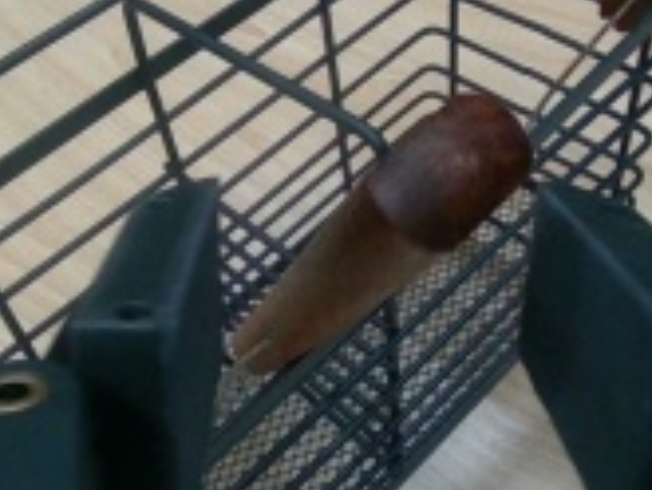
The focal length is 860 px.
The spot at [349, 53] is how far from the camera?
39.3 centimeters
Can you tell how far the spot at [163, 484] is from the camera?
7.8 centimeters
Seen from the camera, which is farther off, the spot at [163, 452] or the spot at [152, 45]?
the spot at [152, 45]
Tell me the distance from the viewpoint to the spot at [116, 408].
7.5 centimeters
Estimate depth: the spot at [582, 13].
39.3 centimeters
